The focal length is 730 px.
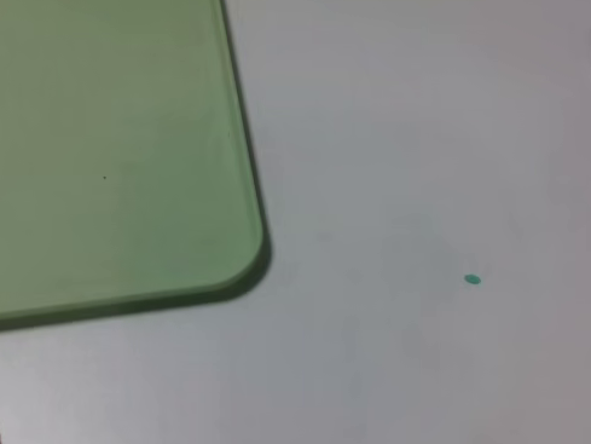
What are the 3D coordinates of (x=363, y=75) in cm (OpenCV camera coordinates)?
(4.4, -9.5, 48.2)

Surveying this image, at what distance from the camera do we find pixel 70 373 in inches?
14.23

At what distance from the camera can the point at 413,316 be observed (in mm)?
391

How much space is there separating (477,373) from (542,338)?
0.136 feet

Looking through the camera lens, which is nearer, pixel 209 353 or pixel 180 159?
pixel 209 353

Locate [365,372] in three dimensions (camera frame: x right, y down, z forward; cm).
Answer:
(3.6, 7.6, 37.2)

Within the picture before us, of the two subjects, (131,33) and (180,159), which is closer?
(180,159)

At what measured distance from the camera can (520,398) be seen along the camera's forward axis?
368 millimetres

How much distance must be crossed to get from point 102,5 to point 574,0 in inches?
12.89

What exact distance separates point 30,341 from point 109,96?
6.50 inches

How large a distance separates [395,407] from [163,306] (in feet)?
0.425

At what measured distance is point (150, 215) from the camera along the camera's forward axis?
41.1cm

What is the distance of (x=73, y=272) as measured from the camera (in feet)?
1.277

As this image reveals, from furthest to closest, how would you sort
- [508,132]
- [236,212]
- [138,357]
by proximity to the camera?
1. [508,132]
2. [236,212]
3. [138,357]

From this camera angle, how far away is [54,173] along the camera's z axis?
423 millimetres

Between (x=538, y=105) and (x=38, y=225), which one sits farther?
(x=538, y=105)

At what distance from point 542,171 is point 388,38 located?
0.138 m

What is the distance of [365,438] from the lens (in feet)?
1.161

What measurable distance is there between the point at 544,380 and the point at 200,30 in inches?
16.59

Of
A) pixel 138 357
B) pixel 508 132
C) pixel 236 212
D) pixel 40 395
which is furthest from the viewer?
pixel 508 132

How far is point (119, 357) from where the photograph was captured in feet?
1.208

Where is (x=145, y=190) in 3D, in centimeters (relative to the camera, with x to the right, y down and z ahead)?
(-8.6, -1.8, 42.0)

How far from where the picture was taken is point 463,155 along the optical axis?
17.73 inches
